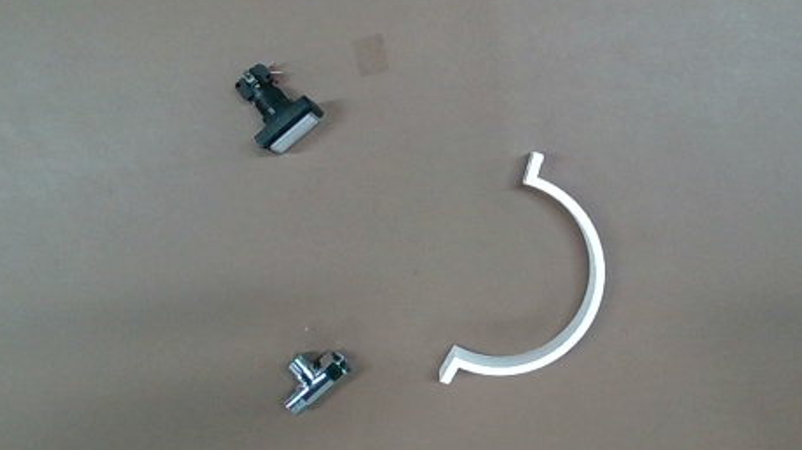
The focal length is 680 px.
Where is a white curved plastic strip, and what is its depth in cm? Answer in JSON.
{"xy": [459, 360], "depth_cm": 53.9}
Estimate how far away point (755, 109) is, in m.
0.525
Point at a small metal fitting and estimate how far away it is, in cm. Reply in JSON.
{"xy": [316, 375], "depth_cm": 53.7}
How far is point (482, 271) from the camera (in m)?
0.542
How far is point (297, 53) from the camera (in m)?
0.524
